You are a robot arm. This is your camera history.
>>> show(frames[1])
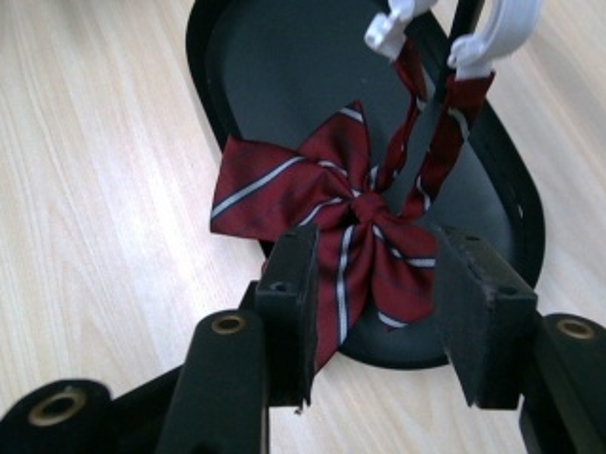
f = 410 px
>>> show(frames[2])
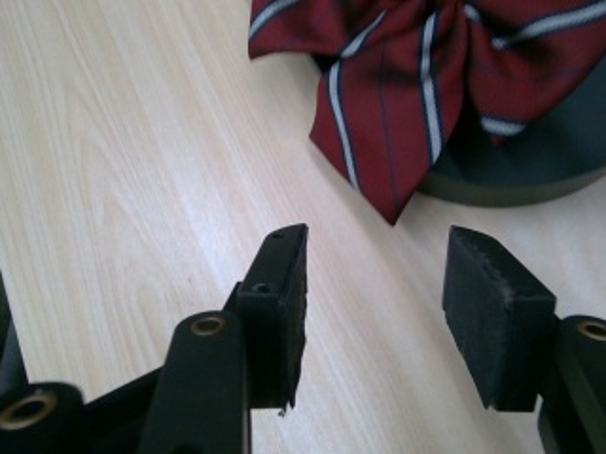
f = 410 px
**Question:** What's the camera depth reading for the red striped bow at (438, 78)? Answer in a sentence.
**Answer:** The scene depth at the red striped bow at (438, 78) is 0.157 m.

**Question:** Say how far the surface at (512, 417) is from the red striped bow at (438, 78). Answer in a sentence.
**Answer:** The distance of the surface at (512, 417) from the red striped bow at (438, 78) is about 0.136 m.

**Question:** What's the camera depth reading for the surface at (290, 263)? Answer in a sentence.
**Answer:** The distance from the camera to the surface at (290, 263) is 0.083 m.

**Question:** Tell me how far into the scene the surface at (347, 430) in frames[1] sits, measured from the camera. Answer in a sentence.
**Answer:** The depth of the surface at (347, 430) in frames[1] is 0.237 m.

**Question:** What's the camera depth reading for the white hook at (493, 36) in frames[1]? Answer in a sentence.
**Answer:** Judging by eye, the white hook at (493, 36) in frames[1] is 0.101 m from the camera.

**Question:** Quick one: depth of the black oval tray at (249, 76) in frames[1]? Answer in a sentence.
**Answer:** From where the picture was taken, the black oval tray at (249, 76) in frames[1] is about 0.297 m away.

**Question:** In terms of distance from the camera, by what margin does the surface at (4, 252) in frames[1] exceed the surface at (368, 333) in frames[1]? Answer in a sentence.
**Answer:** With the surface at (368, 333) in frames[1] set to zero depth, the surface at (4, 252) in frames[1] sits at 0.051 m.

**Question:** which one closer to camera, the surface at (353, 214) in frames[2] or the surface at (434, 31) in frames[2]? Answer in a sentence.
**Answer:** The surface at (353, 214) in frames[2] and the surface at (434, 31) in frames[2] differ in depth, and the closer of them is the surface at (434, 31) in frames[2].

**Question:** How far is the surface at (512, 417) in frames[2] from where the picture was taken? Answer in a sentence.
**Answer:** The depth of the surface at (512, 417) in frames[2] is 0.155 m.

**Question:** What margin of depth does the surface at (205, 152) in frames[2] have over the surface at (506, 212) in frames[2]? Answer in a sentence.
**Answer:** Along the optical axis, the surface at (205, 152) in frames[2] is offset behind the surface at (506, 212) in frames[2] by 0.046 m.

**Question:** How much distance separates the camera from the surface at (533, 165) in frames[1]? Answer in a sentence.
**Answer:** Looking through the camera, the surface at (533, 165) in frames[1] is about 0.254 m away.

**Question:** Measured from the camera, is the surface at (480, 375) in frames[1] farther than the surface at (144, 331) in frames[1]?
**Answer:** No

